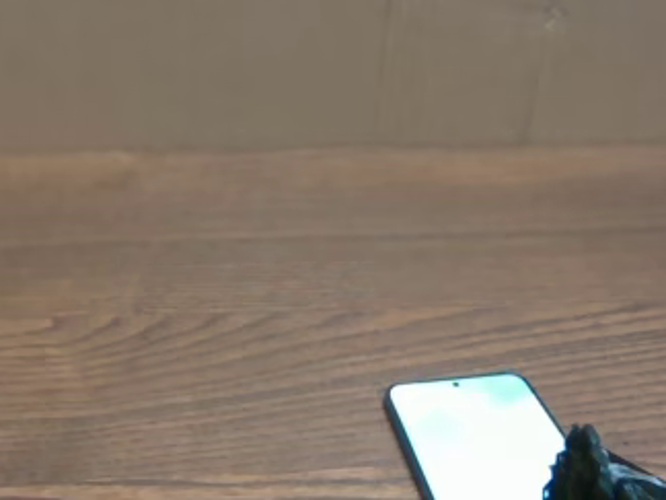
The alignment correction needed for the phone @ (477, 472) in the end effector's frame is 10.3 centimetres to the right and 14.9 centimetres down.
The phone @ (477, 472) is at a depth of 29.2 centimetres.
